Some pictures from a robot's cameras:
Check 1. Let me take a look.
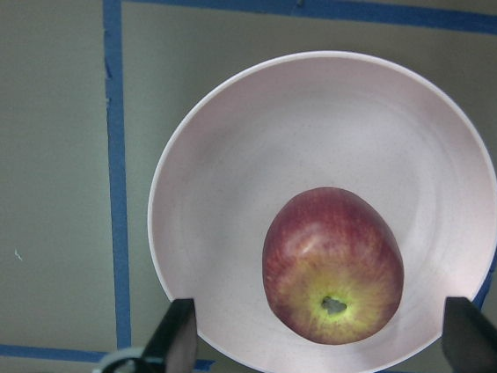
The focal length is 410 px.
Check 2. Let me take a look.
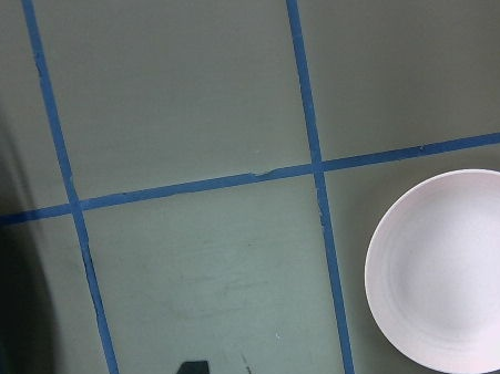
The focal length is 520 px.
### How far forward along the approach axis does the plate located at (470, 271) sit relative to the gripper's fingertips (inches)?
About 13.5 inches.

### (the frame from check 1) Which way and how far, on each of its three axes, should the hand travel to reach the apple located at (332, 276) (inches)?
Right 0.3 inches; up 0.1 inches; forward 1.0 inches.

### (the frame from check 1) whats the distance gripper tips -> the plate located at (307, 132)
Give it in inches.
About 4.4 inches.

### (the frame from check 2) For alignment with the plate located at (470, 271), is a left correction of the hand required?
Nope.

